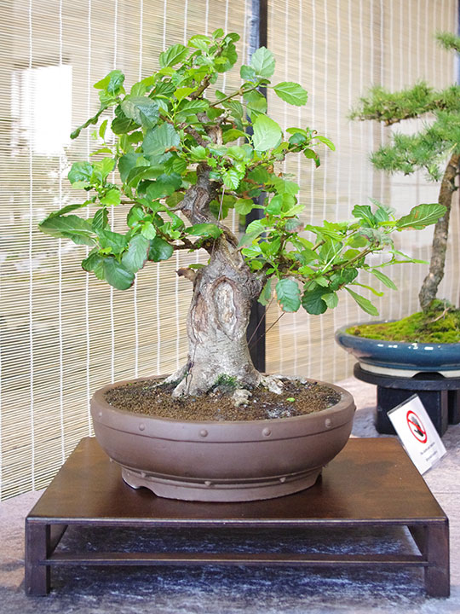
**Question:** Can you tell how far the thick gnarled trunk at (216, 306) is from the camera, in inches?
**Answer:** 73

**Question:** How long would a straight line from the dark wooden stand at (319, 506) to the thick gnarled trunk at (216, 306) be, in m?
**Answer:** 0.38

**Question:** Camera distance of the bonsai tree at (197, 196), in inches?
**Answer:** 72

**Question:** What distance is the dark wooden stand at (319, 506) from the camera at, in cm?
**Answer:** 168

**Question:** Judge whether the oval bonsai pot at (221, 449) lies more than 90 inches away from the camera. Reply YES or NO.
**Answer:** NO.

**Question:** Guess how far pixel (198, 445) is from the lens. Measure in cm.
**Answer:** 164

